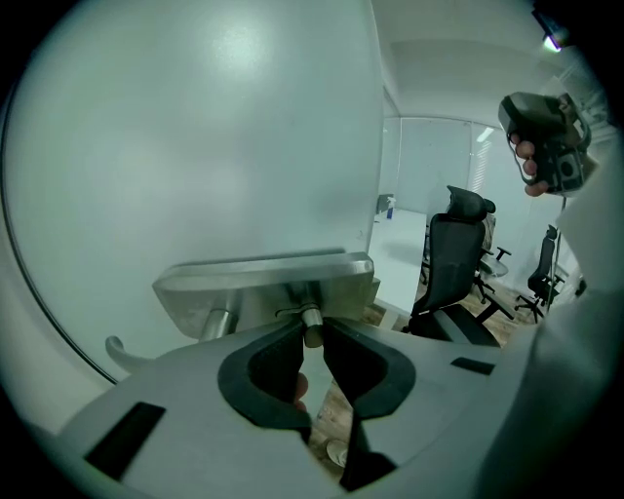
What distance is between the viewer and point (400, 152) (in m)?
1.95

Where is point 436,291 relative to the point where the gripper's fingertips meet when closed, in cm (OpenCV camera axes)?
(62.9, 17.5, 50.3)

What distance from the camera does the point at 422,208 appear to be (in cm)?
200.1

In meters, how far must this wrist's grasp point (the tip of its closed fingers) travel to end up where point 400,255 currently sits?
0.77

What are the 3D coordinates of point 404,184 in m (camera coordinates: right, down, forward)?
(1.503, -1.041, 2.090)

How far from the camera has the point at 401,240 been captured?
3.102 ft

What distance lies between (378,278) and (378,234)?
0.57 meters

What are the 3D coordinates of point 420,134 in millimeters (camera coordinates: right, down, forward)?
(1679, -1759, 1646)

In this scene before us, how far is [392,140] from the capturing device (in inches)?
60.83

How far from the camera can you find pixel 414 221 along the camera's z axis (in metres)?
1.48

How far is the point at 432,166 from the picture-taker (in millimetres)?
1706

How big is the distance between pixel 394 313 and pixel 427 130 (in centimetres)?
275.4

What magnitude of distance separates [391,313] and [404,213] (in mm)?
1870

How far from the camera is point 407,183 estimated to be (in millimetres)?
2059

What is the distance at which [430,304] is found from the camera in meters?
0.62

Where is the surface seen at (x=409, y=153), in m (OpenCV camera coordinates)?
(1.553, -1.510, 1.864)

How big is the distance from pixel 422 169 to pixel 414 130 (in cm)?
65.5

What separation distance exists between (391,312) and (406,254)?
0.43 m

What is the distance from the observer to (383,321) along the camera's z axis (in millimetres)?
489

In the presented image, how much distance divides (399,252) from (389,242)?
5.99 inches
